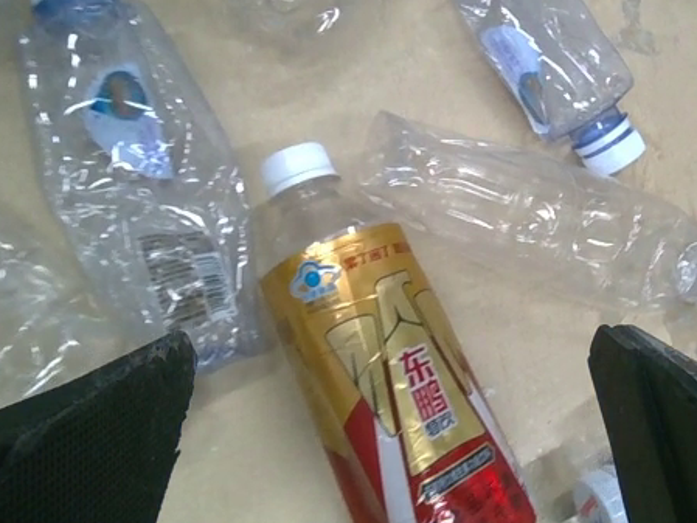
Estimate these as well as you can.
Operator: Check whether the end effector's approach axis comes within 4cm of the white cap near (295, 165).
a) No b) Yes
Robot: a
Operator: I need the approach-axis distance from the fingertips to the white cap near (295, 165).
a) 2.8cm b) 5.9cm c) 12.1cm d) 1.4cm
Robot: c
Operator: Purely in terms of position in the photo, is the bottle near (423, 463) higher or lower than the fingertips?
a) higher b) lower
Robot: b
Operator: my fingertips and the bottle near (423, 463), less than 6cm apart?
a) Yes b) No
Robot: b
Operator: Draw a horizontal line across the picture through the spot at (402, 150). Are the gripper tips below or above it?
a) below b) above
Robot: a
